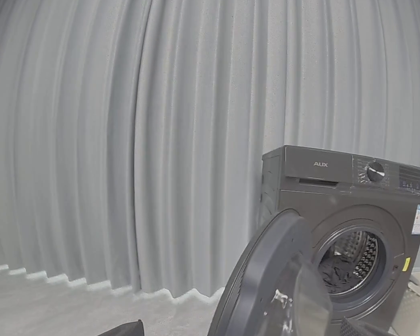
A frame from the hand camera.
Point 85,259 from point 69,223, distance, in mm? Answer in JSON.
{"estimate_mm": 243}

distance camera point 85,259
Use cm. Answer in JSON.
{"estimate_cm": 112.2}

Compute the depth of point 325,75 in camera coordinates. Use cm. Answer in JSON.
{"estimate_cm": 102.6}

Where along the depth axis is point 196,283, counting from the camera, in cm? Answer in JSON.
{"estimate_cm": 114.3}

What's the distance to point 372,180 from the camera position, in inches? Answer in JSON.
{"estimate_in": 20.5}

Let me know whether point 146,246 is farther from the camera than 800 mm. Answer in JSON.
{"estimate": true}

